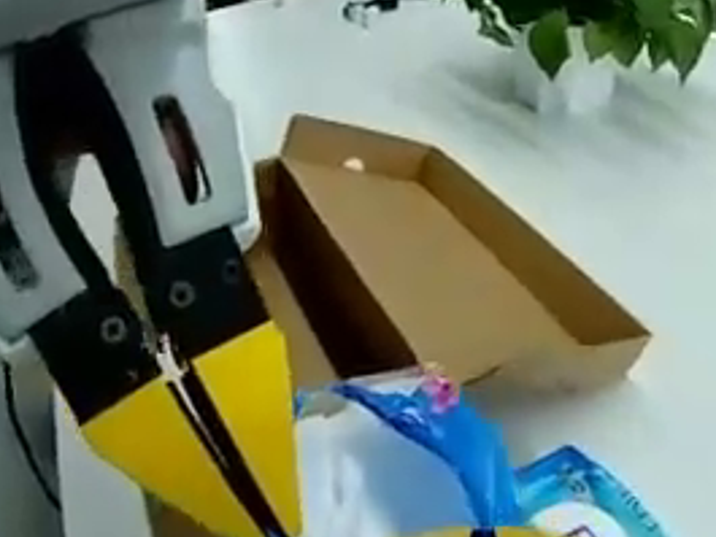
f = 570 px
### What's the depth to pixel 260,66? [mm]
Roughly 1004 mm.

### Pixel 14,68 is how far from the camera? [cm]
Close to 10.7 cm.

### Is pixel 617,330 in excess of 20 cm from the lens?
yep

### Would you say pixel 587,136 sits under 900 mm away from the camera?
yep

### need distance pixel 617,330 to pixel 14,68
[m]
About 0.358 m, straight-line.

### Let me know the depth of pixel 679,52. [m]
Around 0.529 m.

